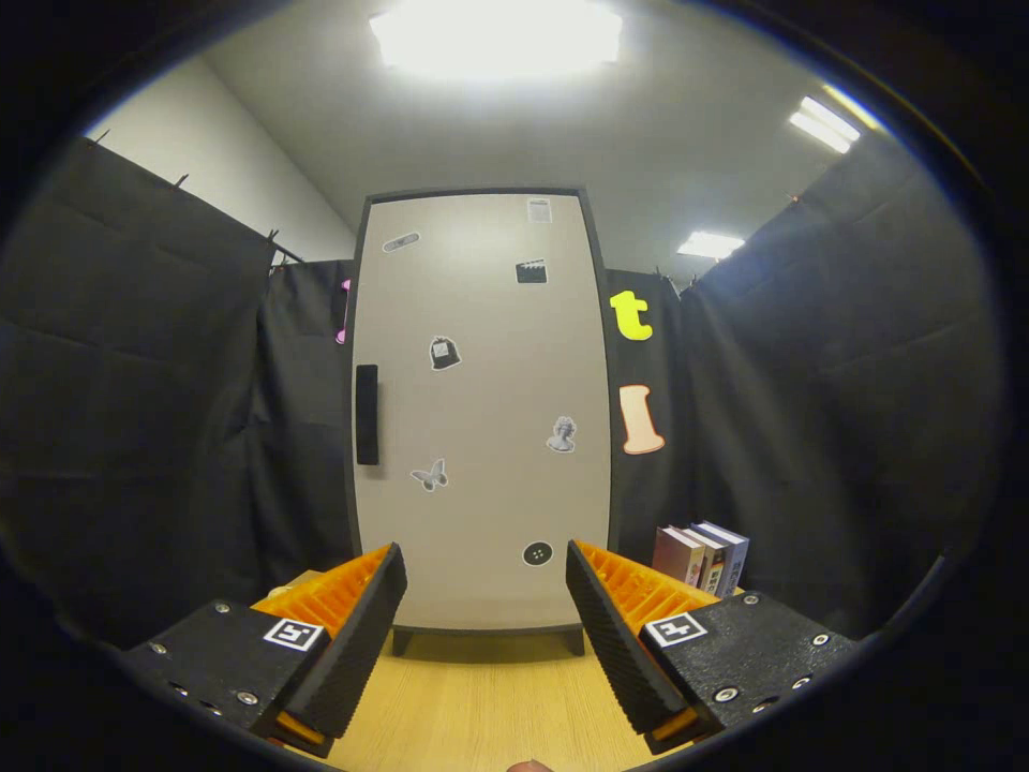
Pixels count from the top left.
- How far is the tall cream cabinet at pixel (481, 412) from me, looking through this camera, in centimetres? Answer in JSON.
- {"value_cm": 46.2}
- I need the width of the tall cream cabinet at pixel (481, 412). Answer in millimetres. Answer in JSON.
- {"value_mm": 346}
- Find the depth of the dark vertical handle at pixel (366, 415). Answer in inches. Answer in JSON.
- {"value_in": 17.8}
